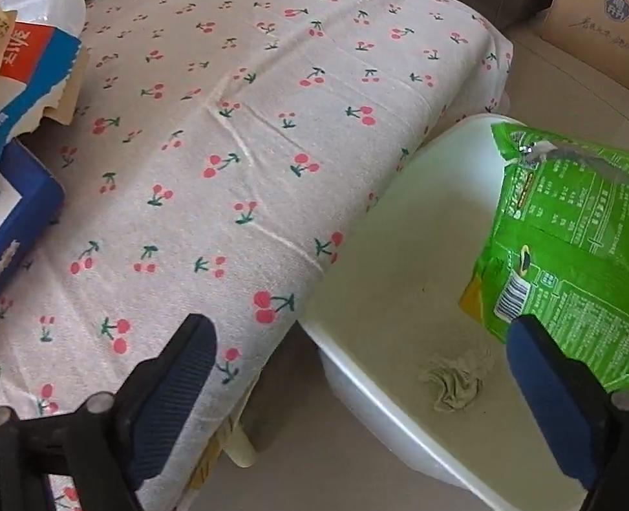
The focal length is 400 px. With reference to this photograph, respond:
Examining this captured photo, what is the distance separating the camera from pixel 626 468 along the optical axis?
0.047 meters

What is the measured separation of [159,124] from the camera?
0.190 m

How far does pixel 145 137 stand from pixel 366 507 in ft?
1.292

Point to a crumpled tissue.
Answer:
[452,382]

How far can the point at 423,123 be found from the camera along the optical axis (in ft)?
0.635

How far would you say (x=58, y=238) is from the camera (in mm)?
160

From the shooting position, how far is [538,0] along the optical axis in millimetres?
758

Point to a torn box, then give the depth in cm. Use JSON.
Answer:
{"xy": [35, 78], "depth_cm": 15.4}

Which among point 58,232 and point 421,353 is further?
point 421,353

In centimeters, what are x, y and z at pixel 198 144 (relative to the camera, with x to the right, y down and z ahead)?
(-5.7, -5.2, 18.1)

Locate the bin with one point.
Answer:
(377, 259)

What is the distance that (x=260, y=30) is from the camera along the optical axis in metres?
0.231

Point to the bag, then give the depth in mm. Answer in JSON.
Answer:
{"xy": [604, 259], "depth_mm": 154}

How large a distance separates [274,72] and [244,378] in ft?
0.519

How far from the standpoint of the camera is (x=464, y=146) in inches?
10.66

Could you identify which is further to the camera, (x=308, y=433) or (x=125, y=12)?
(x=308, y=433)

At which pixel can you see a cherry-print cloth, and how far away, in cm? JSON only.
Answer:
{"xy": [248, 78], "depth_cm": 19.7}

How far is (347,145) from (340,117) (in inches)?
0.78

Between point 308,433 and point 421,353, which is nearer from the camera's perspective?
point 421,353

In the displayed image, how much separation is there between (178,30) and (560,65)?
88.7cm

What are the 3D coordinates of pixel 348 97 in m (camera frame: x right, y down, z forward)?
(0.017, -0.082, 0.196)

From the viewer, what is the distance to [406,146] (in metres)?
0.186
